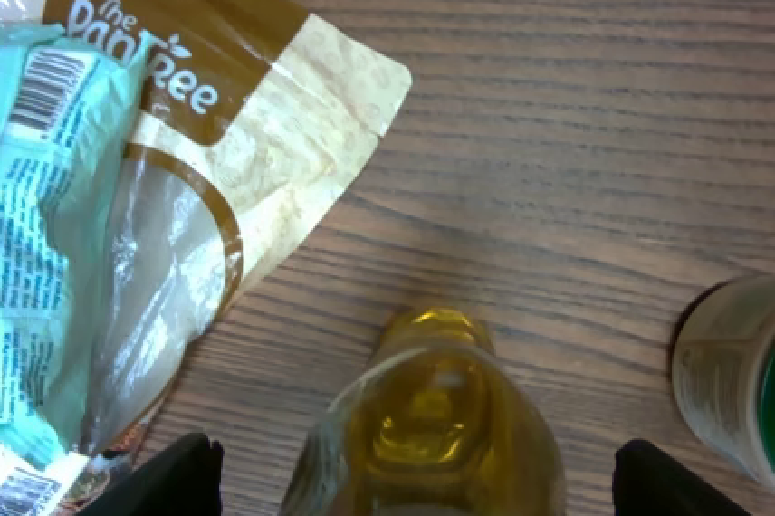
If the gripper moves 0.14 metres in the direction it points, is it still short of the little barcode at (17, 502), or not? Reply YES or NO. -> NO
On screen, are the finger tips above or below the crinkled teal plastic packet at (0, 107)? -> below
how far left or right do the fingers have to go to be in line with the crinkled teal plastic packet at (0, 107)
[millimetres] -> 118 millimetres left
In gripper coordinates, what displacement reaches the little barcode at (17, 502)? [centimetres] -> 12.9 centimetres left, 7.5 centimetres down, 5.9 centimetres forward
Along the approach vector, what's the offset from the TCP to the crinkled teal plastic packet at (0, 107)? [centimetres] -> 8.7 centimetres
